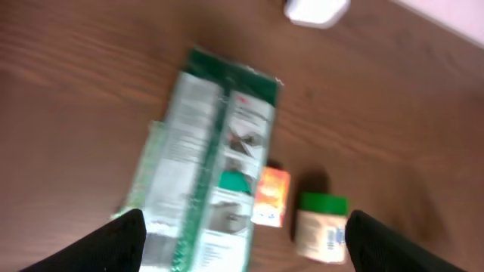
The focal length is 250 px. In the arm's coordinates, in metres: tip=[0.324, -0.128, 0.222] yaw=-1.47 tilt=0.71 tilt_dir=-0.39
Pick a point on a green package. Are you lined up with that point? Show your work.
Green package: at (218, 151)
Going straight down, the gripper lands at: (176, 191)
Error right in the picture ≈ 0.050 m
Error up in the picture ≈ 0.048 m
Picture right, in the arm's axes = (cos(yaw), sin(yaw)) = (cos(-1.47), sin(-1.47)) = (0.101, -0.995)
Picture up, in the arm's axes = (-sin(yaw), cos(yaw)) = (0.995, 0.101)
Move = error right × picture right + error up × picture up = 0.050 × (0.101, -0.995) + 0.048 × (0.995, 0.101) = (0.053, -0.045) m
Target = tip + move = (0.324, -0.128) + (0.053, -0.045) = (0.377, -0.173) m
Distance to move = √(0.053² + (-0.045)²) = 0.070 m
Lined up (within 0.02 m)? 0.070 ≥ 0.02, so no
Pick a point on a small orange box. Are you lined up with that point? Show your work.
Small orange box: at (271, 198)
Going straight down, the gripper lands at: (176, 191)
Error right in the picture ≈ 0.127 m
Error up in the picture ≈ -0.011 m
Picture right, in the arm's axes = (cos(yaw), sin(yaw)) = (cos(-1.47), sin(-1.47)) = (0.101, -0.995)
Picture up, in the arm's axes = (-sin(yaw), cos(yaw)) = (0.995, 0.101)
Move = error right × picture right + error up × picture up = 0.127 × (0.101, -0.995) + (-0.011) × (0.995, 0.101) = (0.002, -0.127) m
Target = tip + move = (0.324, -0.128) + (0.002, -0.127) = (0.326, -0.255) m
Distance to move = √(0.002² + (-0.127)²) = 0.127 m
Lined up (within 0.02 m)? 0.127 ≥ 0.02, so no
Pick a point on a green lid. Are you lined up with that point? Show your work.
Green lid: at (324, 203)
Going straight down, the gripper lands at: (176, 191)
Error right in the picture ≈ 0.186 m
Error up in the picture ≈ -0.017 m
Picture right, in the arm's axes = (cos(yaw), sin(yaw)) = (cos(-1.47), sin(-1.47)) = (0.101, -0.995)
Picture up, in the arm's axes = (-sin(yaw), cos(yaw)) = (0.995, 0.101)
Move = error right × picture right + error up × picture up = 0.186 × (0.101, -0.995) + (-0.017) × (0.995, 0.101) = (0.002, -0.187) m
Target = tip + move = (0.324, -0.128) + (0.002, -0.187) = (0.326, -0.315) m
Distance to move = √(0.002² + (-0.187)²) = 0.187 m
Lined up (within 0.02 m)? 0.187 ≥ 0.02, so no
